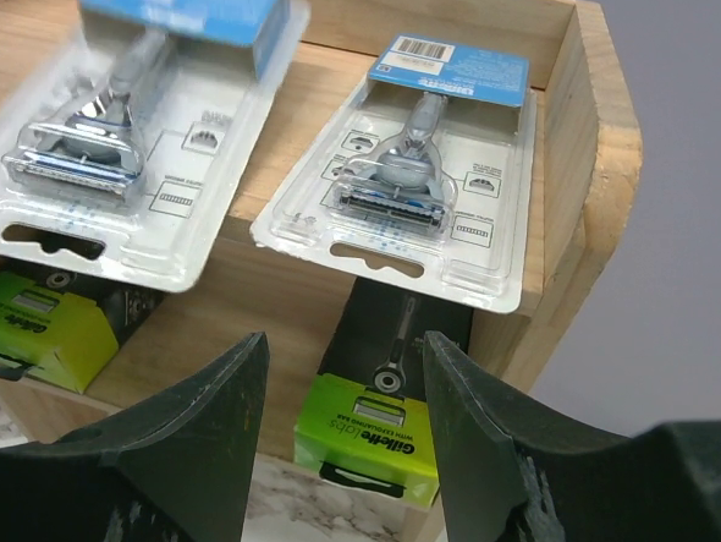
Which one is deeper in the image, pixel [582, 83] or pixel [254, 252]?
The more distant is pixel [254, 252].
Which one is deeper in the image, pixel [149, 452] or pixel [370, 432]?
The more distant is pixel [370, 432].
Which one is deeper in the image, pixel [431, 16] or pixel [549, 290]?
The more distant is pixel [431, 16].
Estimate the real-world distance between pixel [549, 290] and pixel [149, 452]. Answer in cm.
Straight line: 14.8 cm.
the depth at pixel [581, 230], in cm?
Somewhere near 15.9 cm.
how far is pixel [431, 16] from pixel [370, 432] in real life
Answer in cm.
Approximately 26.3 cm.
